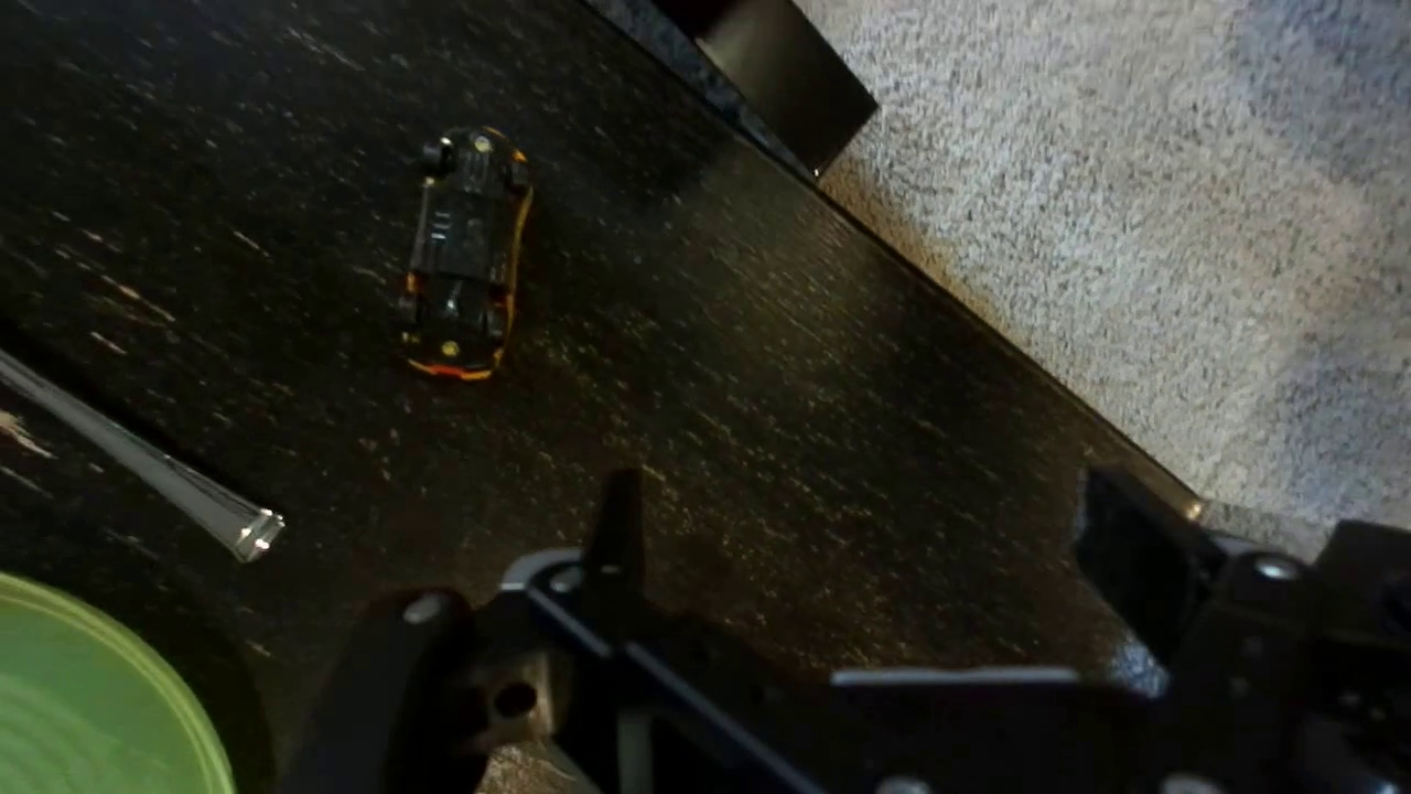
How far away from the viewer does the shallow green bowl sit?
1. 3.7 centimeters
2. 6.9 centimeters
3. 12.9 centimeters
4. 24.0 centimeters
4
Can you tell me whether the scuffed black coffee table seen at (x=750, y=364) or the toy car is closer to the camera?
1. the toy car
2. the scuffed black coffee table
1
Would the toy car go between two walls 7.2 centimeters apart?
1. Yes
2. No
1
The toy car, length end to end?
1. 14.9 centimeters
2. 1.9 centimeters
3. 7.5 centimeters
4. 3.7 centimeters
3
